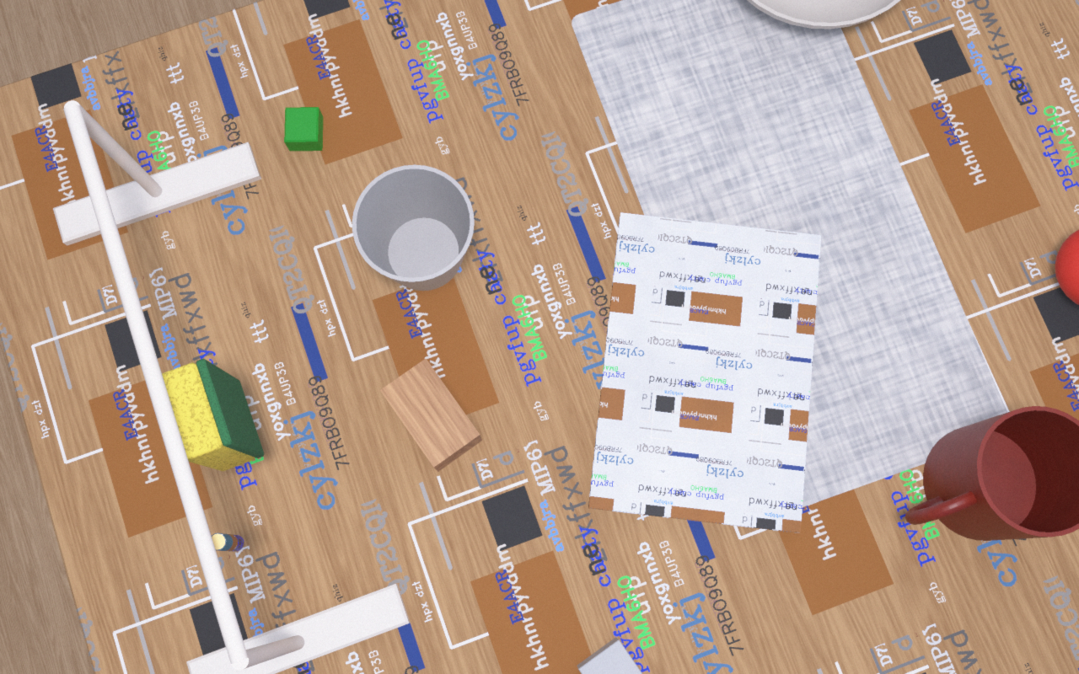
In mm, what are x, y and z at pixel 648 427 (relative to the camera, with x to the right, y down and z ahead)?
(82, 68, 847)

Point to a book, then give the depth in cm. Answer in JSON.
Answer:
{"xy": [707, 373], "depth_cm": 85.6}

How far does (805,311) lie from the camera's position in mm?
866

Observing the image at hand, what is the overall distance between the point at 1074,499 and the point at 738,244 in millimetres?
300

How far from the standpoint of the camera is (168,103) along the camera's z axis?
912 millimetres

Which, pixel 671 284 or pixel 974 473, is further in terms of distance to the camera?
pixel 671 284

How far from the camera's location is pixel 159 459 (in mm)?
854

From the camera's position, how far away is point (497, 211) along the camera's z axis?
0.894 metres

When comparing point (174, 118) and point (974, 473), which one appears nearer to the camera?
point (974, 473)

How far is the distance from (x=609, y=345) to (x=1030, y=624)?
0.374 meters

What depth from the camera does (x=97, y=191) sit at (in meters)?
0.708

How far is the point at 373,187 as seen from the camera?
817 millimetres

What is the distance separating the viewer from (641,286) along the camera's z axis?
2.852ft

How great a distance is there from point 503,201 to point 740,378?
0.762 feet

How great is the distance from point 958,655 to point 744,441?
0.219 m

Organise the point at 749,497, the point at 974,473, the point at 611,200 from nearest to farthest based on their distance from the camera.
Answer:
the point at 974,473 → the point at 749,497 → the point at 611,200

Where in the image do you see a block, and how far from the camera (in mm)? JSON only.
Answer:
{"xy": [432, 414], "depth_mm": 823}

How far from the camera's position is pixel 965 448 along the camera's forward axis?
777 millimetres

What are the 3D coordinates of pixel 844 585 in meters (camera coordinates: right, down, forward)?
(0.227, 0.185, 0.837)
